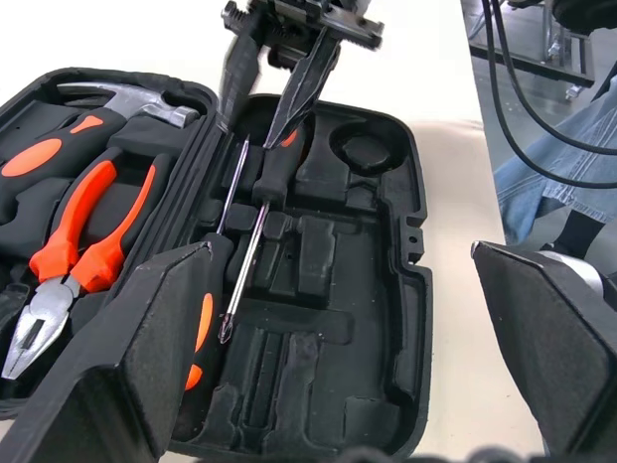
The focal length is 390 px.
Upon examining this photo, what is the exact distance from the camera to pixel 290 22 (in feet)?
0.76

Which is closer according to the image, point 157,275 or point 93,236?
point 157,275

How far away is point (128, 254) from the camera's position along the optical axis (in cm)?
21.2

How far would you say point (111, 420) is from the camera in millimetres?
61

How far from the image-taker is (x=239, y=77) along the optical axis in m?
0.23

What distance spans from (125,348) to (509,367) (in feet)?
0.26

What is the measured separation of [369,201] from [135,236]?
0.14 metres

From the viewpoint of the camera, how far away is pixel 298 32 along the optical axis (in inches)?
9.25

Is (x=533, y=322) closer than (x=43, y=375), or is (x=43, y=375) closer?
(x=533, y=322)

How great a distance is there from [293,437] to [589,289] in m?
0.13

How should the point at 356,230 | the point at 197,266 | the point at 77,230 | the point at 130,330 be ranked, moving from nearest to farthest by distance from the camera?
the point at 130,330 < the point at 197,266 < the point at 77,230 < the point at 356,230

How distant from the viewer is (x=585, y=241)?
0.96 metres

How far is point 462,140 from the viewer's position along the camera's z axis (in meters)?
0.34

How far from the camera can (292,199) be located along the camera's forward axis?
0.26m

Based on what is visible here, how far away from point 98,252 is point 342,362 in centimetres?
14.0

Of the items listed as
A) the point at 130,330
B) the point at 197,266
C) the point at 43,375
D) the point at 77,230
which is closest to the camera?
the point at 130,330

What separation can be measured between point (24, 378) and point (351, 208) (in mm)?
195

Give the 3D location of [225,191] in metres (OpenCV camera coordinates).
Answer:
(-0.054, -0.026, 0.256)

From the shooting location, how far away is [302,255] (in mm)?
221

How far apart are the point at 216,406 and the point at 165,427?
0.11 metres

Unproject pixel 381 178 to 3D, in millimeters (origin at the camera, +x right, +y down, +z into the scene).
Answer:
(50, -37, 271)

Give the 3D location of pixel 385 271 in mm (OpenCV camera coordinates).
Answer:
(46, 24, 231)
